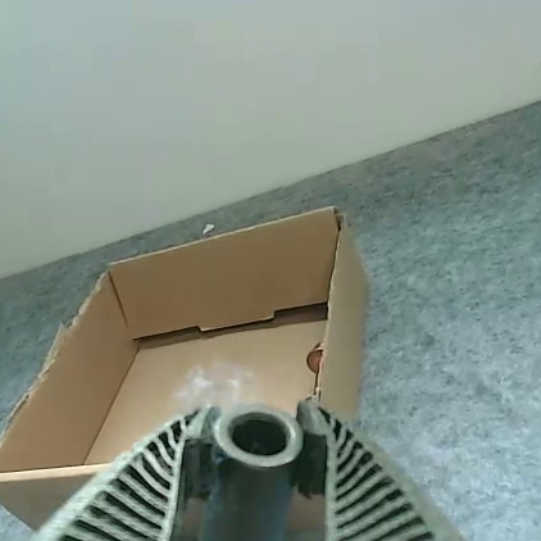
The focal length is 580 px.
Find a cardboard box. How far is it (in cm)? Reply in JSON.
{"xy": [217, 319], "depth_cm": 34.3}
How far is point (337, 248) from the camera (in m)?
0.28
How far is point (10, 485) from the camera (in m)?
0.24
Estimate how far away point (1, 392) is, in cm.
40.1
